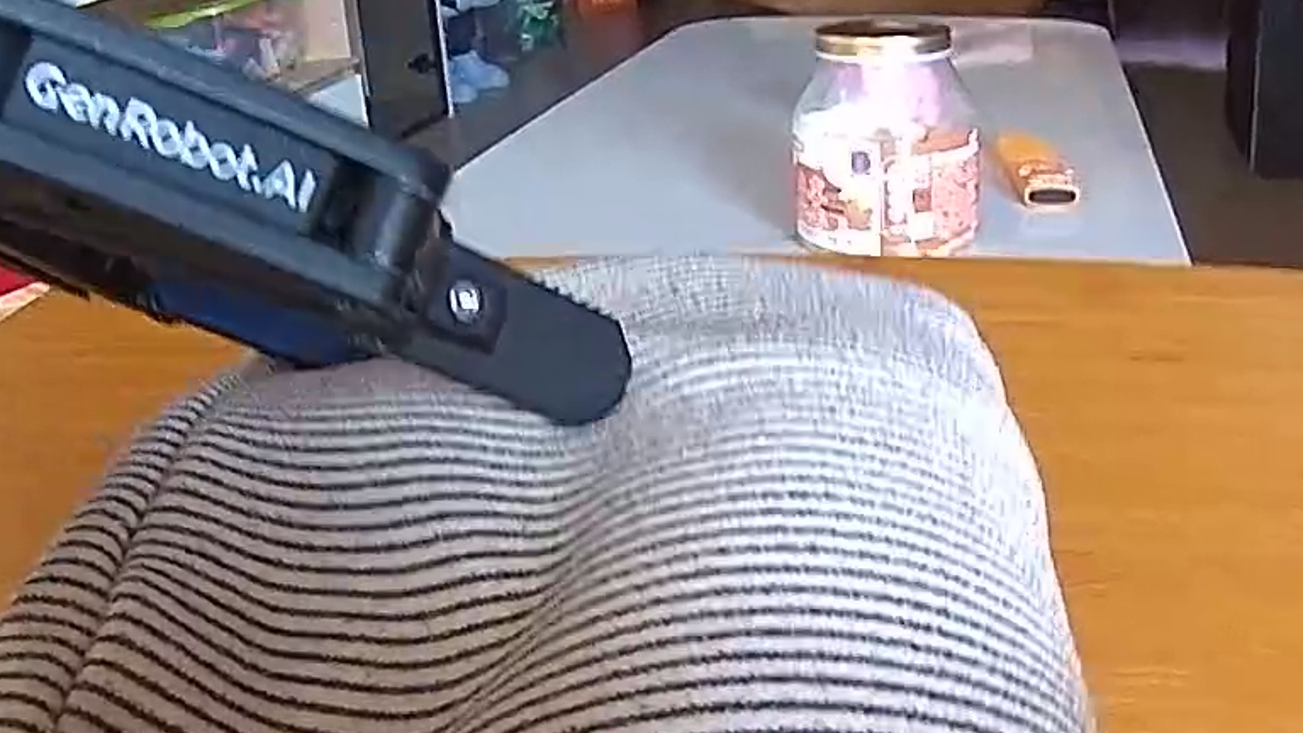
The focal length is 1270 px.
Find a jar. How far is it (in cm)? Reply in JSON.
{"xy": [883, 119], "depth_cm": 73.9}
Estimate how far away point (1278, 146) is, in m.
2.241
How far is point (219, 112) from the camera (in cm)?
12.0
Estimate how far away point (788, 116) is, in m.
1.146
